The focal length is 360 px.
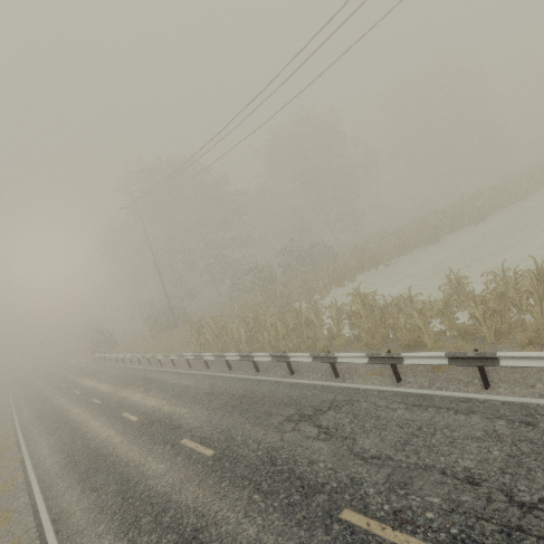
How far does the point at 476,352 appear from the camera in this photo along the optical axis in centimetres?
723

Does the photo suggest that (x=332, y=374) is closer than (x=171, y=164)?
Yes

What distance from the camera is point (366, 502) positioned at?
17.7 ft

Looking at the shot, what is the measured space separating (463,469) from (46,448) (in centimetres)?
1560

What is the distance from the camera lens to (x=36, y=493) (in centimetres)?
1031

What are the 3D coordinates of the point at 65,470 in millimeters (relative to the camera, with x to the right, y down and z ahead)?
(-6839, 6584, 10980)

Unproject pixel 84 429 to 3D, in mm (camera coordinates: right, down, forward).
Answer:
(-7946, 6677, 14210)

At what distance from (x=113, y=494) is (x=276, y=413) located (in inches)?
180

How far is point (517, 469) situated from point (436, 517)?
4.59ft

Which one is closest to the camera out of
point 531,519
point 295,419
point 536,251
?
point 531,519

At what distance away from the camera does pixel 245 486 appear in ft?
22.4

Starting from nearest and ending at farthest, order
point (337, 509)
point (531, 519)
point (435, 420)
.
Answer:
point (531, 519) < point (337, 509) < point (435, 420)

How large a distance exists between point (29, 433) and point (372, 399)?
713 inches

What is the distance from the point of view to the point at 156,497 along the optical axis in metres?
7.56

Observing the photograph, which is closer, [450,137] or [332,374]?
[332,374]

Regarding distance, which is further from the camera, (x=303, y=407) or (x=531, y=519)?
(x=303, y=407)

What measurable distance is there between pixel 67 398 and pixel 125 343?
14.8m

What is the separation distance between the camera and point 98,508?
805 cm

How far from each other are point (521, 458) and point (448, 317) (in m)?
5.98

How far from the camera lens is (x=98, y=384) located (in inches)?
859

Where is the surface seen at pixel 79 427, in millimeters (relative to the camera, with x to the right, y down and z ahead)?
(-8450, 6838, 14756)

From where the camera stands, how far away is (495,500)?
4.72 meters
